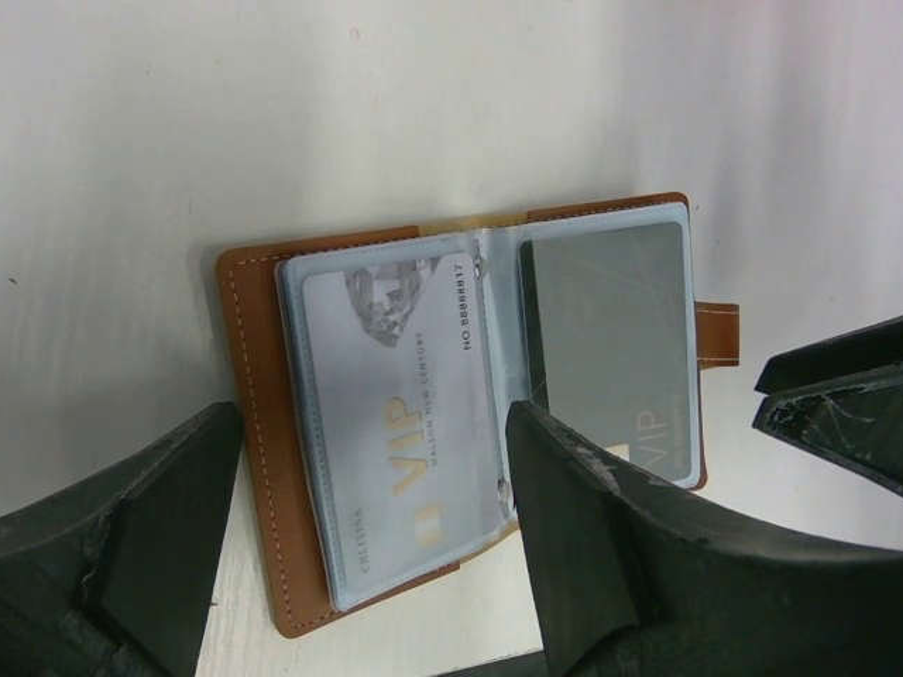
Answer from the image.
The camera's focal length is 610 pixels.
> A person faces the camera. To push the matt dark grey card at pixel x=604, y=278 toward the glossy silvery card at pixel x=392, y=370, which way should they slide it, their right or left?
Right.
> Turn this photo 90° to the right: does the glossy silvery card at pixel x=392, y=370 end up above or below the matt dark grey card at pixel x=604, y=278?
Above.
